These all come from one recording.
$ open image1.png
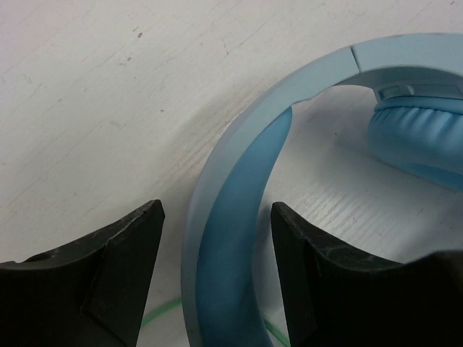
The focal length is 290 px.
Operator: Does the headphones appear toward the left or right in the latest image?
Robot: Right
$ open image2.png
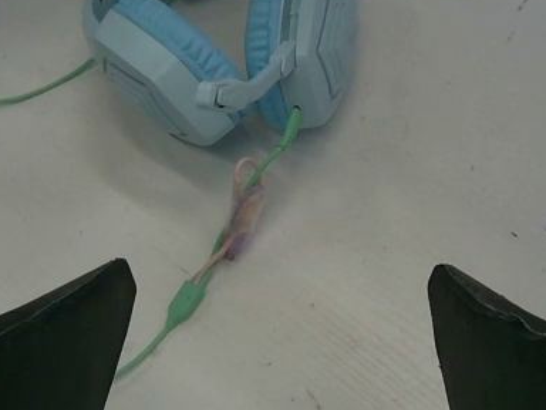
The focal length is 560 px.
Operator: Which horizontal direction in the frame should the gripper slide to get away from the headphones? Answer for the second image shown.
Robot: Right
